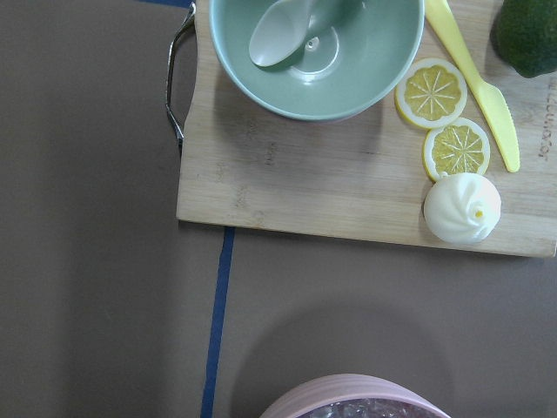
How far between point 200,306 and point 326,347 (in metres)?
0.115

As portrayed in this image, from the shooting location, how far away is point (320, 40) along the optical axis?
0.306 metres

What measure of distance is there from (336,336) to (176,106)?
0.239 metres

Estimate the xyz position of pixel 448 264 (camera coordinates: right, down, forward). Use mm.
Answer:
(150, 50, 354)

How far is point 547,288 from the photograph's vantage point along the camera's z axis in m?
0.361

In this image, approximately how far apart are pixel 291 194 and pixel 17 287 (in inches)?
9.44

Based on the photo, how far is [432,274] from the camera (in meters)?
0.353

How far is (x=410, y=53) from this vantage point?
10.03 inches

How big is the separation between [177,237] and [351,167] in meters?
0.157

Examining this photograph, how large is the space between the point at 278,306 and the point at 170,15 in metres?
0.258

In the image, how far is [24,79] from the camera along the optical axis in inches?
12.74

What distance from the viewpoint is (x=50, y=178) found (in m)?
0.329

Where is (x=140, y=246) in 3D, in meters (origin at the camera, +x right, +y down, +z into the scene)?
(-0.116, 0.032, 0.337)

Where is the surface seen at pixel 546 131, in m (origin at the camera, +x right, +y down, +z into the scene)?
(0.230, -0.065, 0.344)

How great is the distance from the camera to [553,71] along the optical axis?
31.2 cm

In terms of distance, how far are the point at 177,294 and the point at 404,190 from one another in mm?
211

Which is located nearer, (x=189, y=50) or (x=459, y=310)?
(x=189, y=50)

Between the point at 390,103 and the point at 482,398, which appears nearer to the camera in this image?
the point at 390,103

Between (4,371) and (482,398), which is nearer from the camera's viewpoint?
(4,371)

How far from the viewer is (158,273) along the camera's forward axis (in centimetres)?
33.9

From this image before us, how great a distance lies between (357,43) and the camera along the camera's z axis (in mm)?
298
